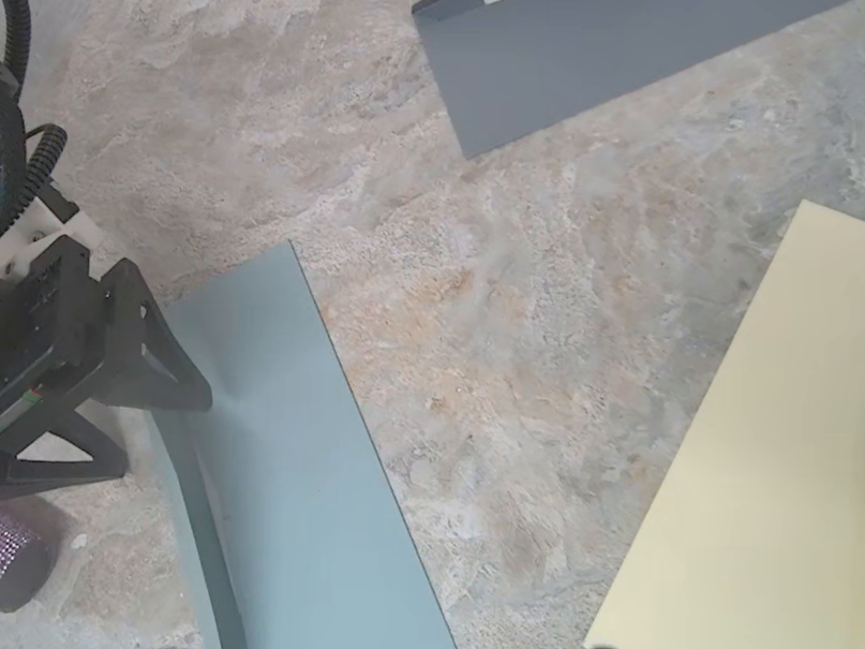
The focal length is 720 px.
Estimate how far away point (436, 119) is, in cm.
42.9
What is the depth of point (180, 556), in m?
0.357
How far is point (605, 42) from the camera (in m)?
0.416
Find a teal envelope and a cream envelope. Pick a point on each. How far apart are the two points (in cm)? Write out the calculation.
Teal envelope: at (297, 475), depth ≈ 36.9 cm
Cream envelope: at (820, 475), depth ≈ 30.6 cm
Offset in the image plane ≈ 23.0 cm
Depth offset = 36.9 - 30.6 = 6.3 cm
Straight-line distance = √(offset in the image plane² + depth offset²) = √(23.0² + 6.3²) = 23.8 cm
